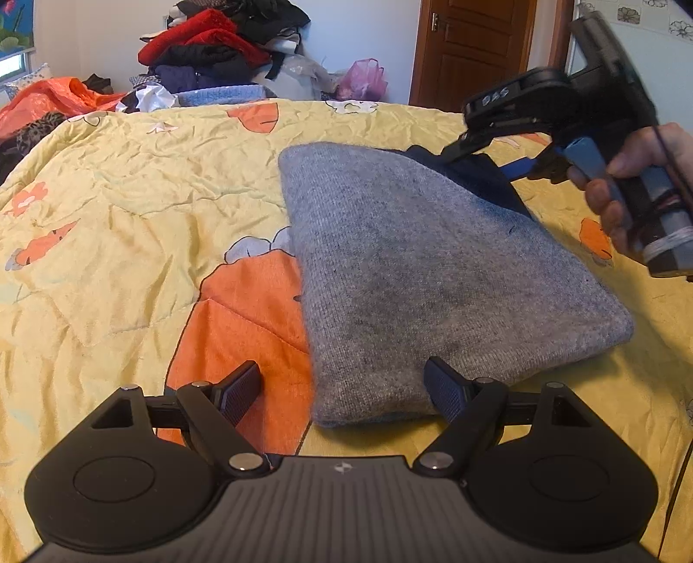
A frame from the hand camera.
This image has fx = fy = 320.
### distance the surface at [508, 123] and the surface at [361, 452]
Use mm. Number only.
211

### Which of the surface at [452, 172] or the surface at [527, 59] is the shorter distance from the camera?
surface at [452, 172]

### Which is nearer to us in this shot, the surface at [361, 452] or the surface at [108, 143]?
surface at [361, 452]

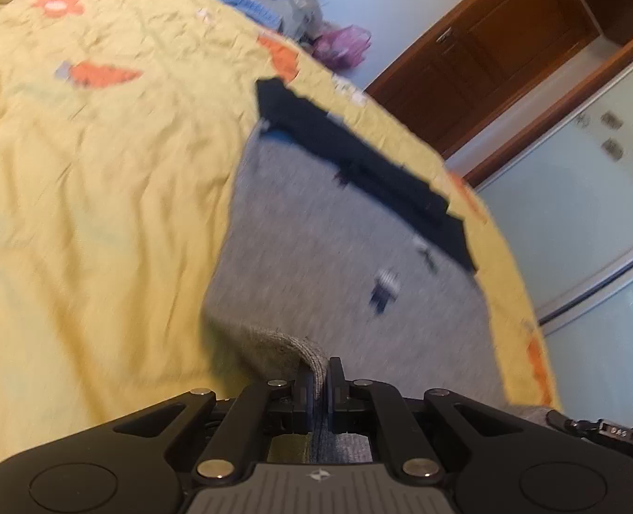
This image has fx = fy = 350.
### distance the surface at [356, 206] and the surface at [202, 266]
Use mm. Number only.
233

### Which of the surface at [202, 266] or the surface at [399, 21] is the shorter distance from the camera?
surface at [202, 266]

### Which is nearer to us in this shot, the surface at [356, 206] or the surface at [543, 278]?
surface at [356, 206]

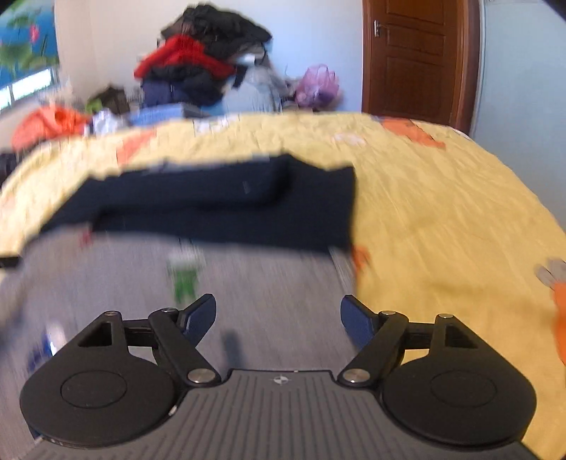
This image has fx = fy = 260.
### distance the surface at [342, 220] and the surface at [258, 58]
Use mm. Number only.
1869

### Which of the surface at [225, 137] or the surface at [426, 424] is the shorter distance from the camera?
surface at [426, 424]

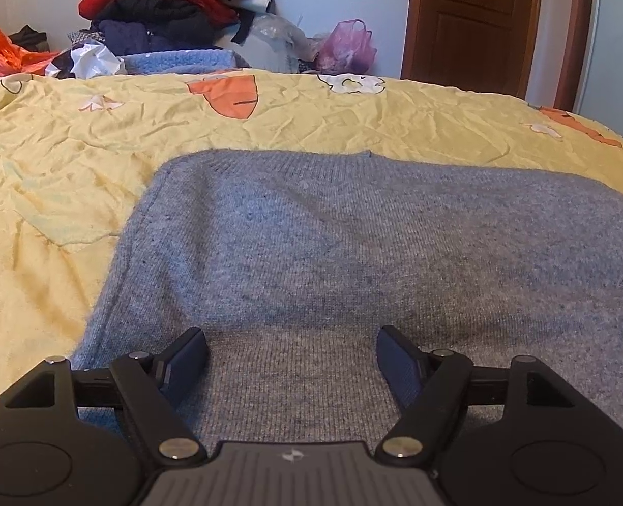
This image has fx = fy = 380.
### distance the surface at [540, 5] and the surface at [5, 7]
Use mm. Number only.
3590

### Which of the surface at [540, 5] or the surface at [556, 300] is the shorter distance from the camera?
surface at [556, 300]

